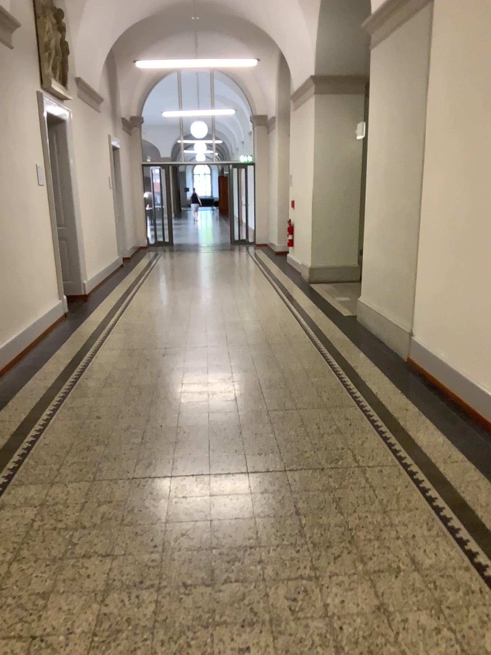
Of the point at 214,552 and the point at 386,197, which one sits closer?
the point at 214,552

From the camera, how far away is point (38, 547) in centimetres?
228

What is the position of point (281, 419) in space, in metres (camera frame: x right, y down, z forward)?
(0.23, 0.61, 3.52)

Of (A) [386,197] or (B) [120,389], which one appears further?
(A) [386,197]

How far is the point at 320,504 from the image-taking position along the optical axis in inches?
101

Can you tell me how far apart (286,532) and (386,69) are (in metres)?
3.90

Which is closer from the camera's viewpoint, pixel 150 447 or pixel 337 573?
pixel 337 573

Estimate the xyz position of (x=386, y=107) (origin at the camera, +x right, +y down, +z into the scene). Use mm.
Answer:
(1185, -1849, 4582)

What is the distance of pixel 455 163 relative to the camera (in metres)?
3.66

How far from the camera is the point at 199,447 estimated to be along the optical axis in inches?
124

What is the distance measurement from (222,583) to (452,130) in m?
3.16

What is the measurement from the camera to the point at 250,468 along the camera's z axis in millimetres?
2908

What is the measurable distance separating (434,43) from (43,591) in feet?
13.2

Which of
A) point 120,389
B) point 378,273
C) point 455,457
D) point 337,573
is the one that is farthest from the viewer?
point 378,273

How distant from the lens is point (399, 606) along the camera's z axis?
1.93 metres

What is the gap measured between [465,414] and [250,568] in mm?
2053

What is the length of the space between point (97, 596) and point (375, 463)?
1.59 meters

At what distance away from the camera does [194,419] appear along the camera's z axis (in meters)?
3.54

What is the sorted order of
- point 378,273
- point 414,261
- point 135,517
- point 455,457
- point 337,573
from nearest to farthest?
point 337,573
point 135,517
point 455,457
point 414,261
point 378,273

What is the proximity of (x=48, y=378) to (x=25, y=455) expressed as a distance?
1329 mm

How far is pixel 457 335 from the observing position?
3.79 metres

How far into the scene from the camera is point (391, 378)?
417 centimetres

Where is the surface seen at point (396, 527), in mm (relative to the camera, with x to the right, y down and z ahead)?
(661, 888, 2381)
